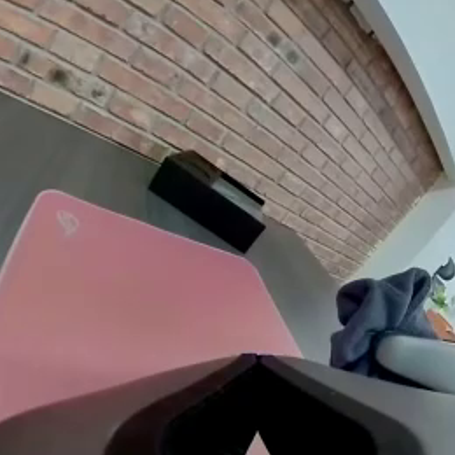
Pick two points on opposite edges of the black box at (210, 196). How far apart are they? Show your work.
Real span ~ 24.9 cm
Opposite edges: (161, 163), (261, 231)
Span in the image = sqrt((261 - 161)**2 + (231 - 163)**2) = 121 px
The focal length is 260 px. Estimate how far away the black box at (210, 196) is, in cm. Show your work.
Distance from the camera = focal length * real span / span in the image = 260 * 24.9 / 121 = 53.5 cm
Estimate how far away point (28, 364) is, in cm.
15.2
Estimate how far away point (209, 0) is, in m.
0.48
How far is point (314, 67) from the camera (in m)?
0.68
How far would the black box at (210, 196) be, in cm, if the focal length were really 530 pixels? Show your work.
Distance from the camera = focal length * real span / span in the image = 530 * 24.9 / 121 = 109.1 cm
